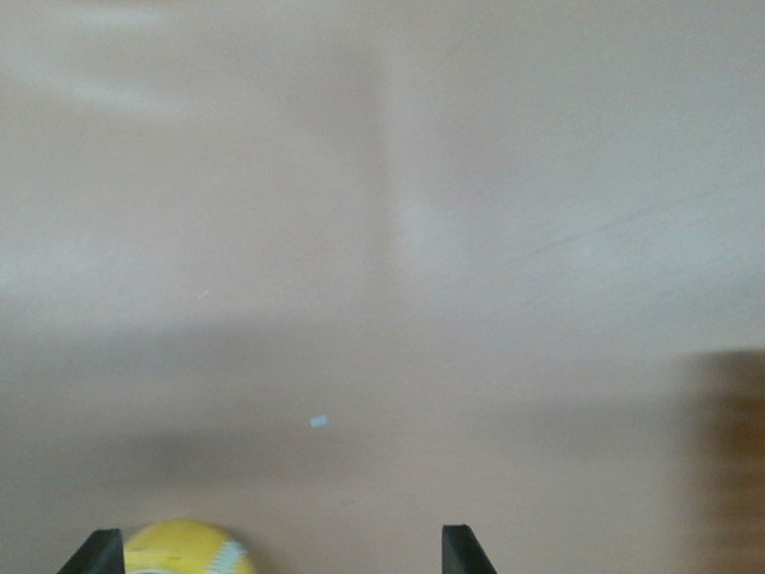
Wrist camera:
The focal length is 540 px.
[request] to get to the tape, which way does the gripper go and how far on each axis
a) left by 3.1 in, up by 4.1 in and forward by 7.2 in
b) right by 3.1 in, up by 4.1 in and forward by 7.2 in
c) right by 3.1 in, down by 4.1 in and forward by 7.2 in
d) left by 3.1 in, down by 4.1 in and forward by 7.2 in
[reply] d
